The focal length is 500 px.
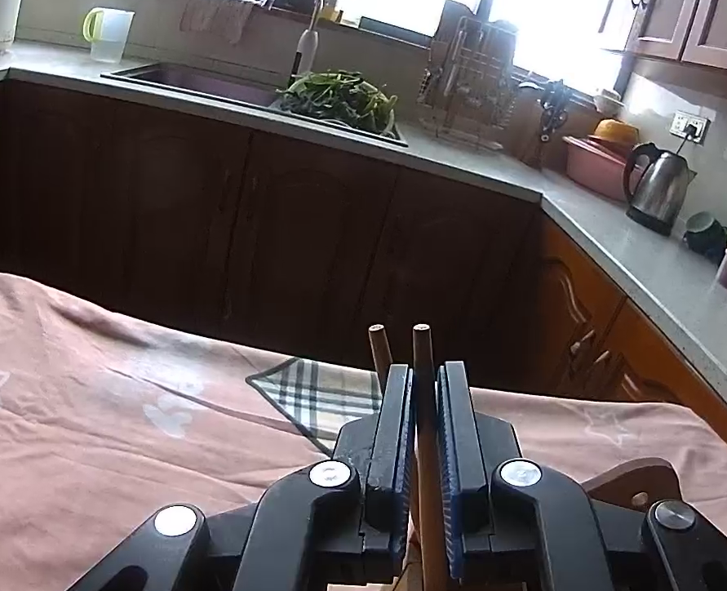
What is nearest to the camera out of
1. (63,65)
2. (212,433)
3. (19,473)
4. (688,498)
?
(19,473)

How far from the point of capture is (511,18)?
5.310 feet

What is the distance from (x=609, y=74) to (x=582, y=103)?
0.211 m

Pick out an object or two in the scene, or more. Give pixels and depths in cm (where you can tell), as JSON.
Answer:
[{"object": "dish rack", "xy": [469, 82], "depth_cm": 137.8}, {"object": "brown wooden chopstick", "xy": [422, 359]}, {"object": "grey L-shaped counter", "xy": [673, 269]}, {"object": "pink-clothed table", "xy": [61, 433], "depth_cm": 29.2}, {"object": "kettle", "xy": [661, 188], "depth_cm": 118.0}]

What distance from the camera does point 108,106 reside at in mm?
1023

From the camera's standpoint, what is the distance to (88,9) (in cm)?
136.4

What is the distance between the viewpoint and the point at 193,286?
1.264 metres

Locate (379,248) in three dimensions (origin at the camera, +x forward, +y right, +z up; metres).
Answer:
(1.230, 0.037, 0.114)

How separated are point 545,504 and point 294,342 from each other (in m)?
1.307

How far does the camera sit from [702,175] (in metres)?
1.236

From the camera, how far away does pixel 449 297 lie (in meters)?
1.296

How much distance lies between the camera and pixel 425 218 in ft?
3.907

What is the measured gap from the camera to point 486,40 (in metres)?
1.343

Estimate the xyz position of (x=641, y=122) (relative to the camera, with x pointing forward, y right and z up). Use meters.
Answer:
(1.587, 1.027, 0.632)

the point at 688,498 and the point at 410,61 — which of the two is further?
the point at 410,61

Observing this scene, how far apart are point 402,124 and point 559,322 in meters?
0.794

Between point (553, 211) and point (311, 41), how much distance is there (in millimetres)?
863

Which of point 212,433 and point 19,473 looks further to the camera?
point 212,433
